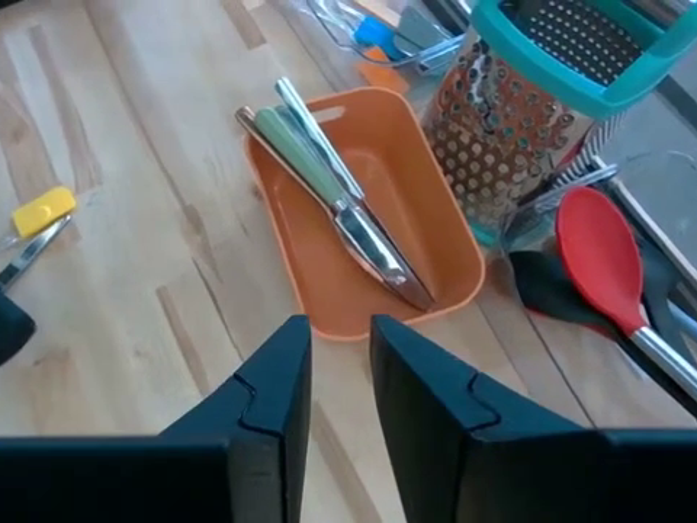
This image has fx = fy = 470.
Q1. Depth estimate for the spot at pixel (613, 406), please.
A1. 16.4 inches

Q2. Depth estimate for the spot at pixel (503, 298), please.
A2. 17.3 inches

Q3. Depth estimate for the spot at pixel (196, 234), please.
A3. 17.4 inches

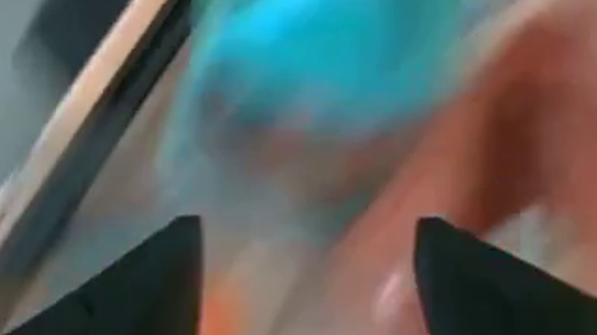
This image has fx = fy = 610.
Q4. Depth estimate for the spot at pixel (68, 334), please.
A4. 2.5 inches

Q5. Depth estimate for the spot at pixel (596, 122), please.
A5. 15.2 inches

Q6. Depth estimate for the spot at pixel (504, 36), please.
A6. 15.4 inches

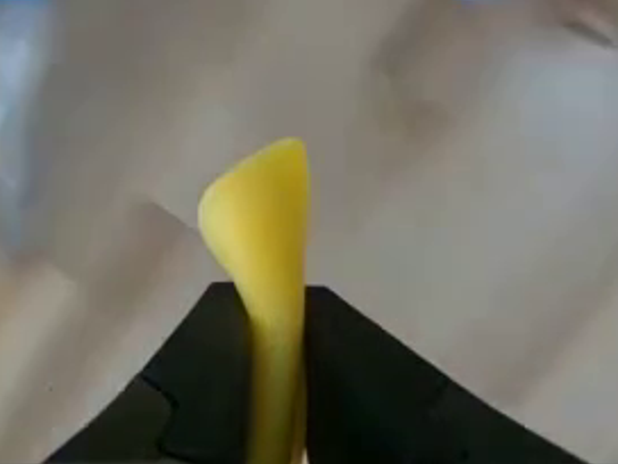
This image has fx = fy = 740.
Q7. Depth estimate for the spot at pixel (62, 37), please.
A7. 11.4 inches

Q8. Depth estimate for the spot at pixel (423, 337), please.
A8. 12.2 inches

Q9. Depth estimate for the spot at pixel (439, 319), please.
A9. 12.1 inches

